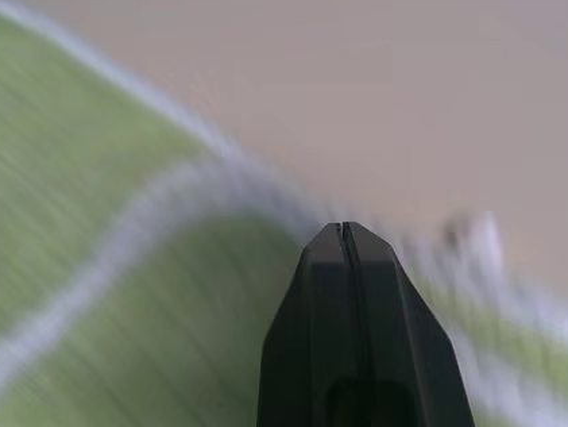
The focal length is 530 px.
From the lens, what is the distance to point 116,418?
0.519ft

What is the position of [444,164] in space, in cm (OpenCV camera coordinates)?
(5.5, -1.7, 18.1)

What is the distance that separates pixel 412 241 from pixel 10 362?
13.8 centimetres

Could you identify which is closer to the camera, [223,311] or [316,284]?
[316,284]

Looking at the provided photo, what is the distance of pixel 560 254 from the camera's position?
0.157 m

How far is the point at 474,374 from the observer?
0.492 ft

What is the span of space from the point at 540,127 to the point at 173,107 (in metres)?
0.143

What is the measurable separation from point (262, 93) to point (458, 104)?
7.9 cm

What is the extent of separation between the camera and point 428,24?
0.703 feet

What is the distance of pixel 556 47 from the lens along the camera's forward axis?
19.0cm

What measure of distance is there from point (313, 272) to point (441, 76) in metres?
0.129

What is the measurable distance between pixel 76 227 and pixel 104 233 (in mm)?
13

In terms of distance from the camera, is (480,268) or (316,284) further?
(480,268)

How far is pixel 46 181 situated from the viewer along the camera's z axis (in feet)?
0.707

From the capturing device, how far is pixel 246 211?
0.192 metres

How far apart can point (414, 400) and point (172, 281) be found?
12.3 centimetres

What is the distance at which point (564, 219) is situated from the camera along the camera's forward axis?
16.0 cm

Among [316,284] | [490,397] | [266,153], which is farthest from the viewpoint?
[266,153]

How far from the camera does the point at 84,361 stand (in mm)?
168

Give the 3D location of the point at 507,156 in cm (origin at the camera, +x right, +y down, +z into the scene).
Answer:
(7.5, -1.9, 17.5)

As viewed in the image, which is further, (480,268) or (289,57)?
(289,57)

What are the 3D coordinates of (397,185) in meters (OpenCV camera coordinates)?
(0.039, -0.010, 0.182)

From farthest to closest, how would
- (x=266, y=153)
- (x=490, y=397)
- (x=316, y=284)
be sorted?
(x=266, y=153) → (x=490, y=397) → (x=316, y=284)
